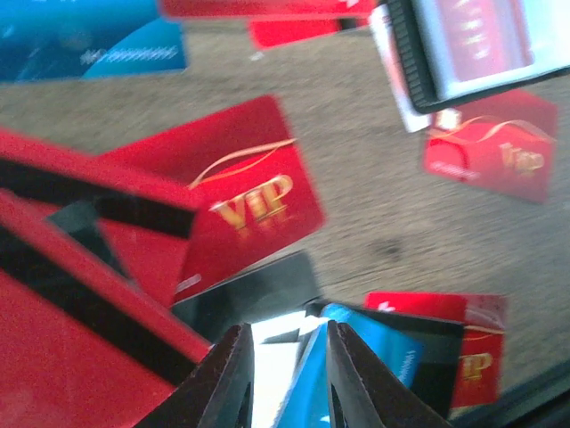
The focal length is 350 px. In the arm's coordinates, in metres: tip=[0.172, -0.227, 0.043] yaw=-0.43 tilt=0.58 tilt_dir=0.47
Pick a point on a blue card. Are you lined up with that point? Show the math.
Blue card: at (391, 358)
Spot straight below the gripper: (256, 315)
Error right in the image ≈ 0.059 m
Error up in the image ≈ -0.026 m
Image right, in the arm's axes = (cos(yaw), sin(yaw)) = (cos(-0.43), sin(-0.43)) = (0.909, -0.417)
Image up, in the arm's axes = (-sin(yaw), cos(yaw)) = (0.417, 0.909)
Move = error right × image right + error up × image up = 0.059 × (0.909, -0.417) + (-0.026) × (0.417, 0.909) = (0.043, -0.048) m
New position = tip + move = (0.172, -0.227) + (0.043, -0.048) = (0.215, -0.275) m
Distance to move = √(0.043² + (-0.048)²) = 0.064 m
Lined up (within 0.02 m)? 0.064 ≥ 0.02, so no
